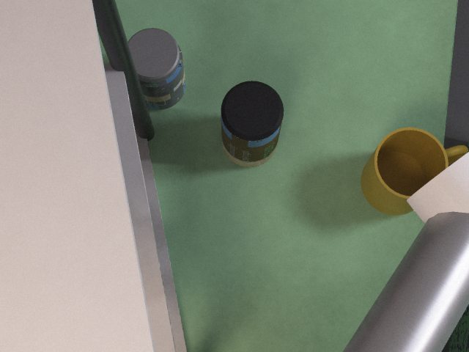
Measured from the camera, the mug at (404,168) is 38.4 in away.
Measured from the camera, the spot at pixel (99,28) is 26.2 in away.
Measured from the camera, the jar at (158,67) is 35.2 in away.
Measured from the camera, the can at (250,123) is 34.0 in away.
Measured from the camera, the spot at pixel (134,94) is 32.4 in away.
